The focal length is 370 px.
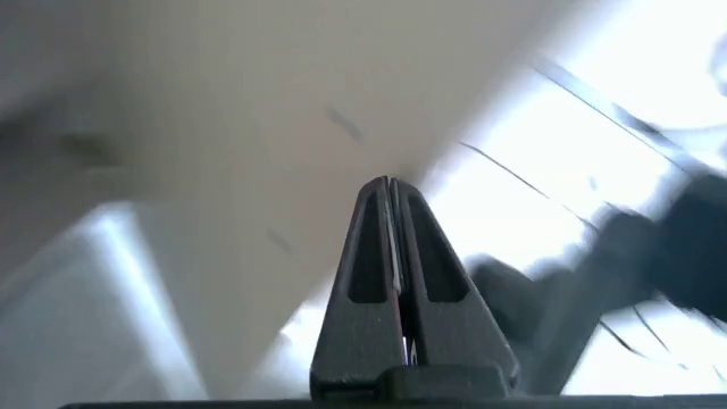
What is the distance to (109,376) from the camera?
62.0 centimetres

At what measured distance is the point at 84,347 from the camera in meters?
0.624

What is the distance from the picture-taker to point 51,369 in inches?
23.16
